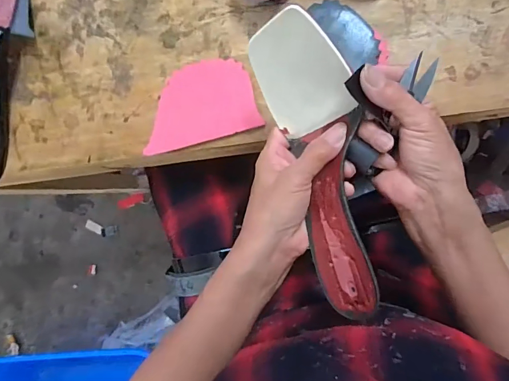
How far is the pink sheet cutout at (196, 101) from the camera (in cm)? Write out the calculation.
Endpoints: (142, 152), (263, 118)
Real size ≈ 13.5 cm
Apparent size = √((263 - 142)² + (152 - 118)²) = 126 px
Focal length ≈ 380 px
Distance = focal length × real size / apparent size = 380 × 13.5 / 126 = 40.7 cm
